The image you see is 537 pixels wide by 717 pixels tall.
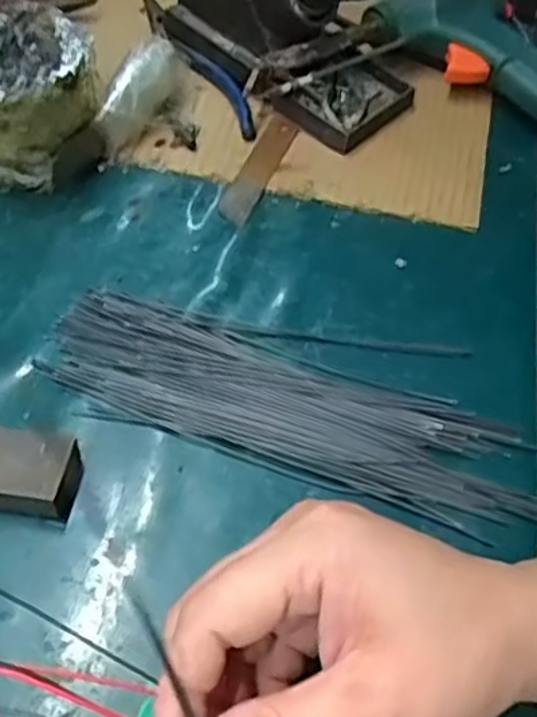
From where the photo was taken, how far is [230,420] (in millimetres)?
364

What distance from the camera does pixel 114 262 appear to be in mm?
432

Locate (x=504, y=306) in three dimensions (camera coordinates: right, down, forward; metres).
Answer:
(0.121, -0.027, 0.412)

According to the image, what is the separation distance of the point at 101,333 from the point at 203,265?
67 mm

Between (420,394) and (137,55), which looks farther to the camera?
(137,55)

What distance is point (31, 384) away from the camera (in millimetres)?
380

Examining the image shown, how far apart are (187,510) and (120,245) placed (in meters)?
0.164

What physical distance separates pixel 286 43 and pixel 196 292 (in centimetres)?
18.4

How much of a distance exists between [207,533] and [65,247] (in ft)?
0.599

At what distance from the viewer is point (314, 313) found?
404 millimetres

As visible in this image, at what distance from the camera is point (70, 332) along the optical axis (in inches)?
15.65

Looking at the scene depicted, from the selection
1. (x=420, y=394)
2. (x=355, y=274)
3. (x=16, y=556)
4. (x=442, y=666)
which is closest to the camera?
(x=442, y=666)

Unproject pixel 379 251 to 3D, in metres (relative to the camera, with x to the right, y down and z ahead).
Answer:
(0.060, -0.057, 0.435)

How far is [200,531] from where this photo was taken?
0.337 metres

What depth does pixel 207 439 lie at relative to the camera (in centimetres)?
36.0

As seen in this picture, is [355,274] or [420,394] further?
[355,274]

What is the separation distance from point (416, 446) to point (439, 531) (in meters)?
0.038

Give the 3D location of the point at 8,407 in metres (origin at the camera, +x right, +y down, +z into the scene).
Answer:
(-0.116, 0.022, 0.374)

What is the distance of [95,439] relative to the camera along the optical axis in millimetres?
362

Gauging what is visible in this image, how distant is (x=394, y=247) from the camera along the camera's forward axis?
43.6 cm

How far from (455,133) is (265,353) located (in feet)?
0.695

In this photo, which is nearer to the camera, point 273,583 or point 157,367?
point 273,583

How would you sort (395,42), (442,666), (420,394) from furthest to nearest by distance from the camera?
(395,42), (420,394), (442,666)
